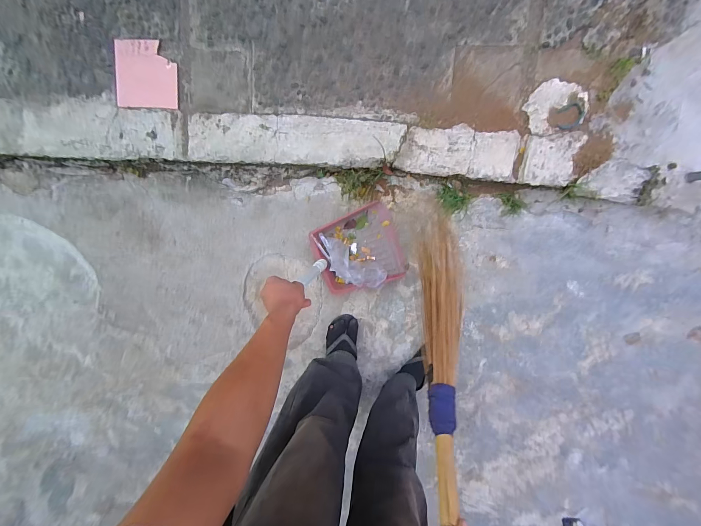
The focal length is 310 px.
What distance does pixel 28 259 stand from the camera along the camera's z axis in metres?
1.198

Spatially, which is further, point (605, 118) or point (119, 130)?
point (119, 130)

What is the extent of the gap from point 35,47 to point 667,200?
6.771 feet

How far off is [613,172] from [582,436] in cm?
93.5

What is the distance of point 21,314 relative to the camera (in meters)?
1.224

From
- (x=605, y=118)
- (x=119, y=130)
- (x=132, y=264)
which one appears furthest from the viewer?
(x=132, y=264)

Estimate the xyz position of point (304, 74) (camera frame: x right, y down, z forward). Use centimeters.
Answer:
(-14.1, -57.4, 94.2)

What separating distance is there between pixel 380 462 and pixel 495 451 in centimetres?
70.3

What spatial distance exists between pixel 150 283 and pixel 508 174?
1283mm

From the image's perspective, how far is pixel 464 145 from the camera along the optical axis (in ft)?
3.056

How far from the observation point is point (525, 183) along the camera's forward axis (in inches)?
37.46

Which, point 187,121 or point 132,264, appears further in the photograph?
point 132,264

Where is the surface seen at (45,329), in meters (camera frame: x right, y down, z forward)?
(-1.193, 0.259, 1.212)

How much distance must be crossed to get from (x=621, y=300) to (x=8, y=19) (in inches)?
88.30

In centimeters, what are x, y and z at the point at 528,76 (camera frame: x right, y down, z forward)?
(52.1, -54.5, 90.9)

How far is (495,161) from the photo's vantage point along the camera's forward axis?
93.0 cm

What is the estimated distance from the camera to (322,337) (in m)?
1.144

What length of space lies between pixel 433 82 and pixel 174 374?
1367 millimetres

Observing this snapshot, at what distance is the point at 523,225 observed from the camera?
1024 millimetres

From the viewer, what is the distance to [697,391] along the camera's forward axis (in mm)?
1094

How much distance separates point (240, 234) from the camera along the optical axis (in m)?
1.119

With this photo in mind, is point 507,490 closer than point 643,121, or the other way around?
point 643,121

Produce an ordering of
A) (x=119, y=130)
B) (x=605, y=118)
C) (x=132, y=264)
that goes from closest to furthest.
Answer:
(x=605, y=118), (x=119, y=130), (x=132, y=264)
